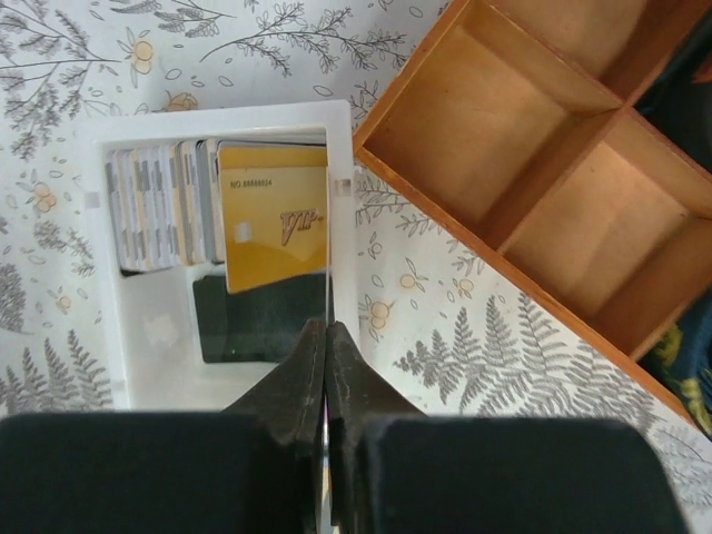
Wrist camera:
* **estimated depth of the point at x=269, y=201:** 21 cm
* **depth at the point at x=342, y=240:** 20 cm
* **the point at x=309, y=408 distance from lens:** 8 cm
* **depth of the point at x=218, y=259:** 21 cm
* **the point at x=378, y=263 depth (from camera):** 28 cm
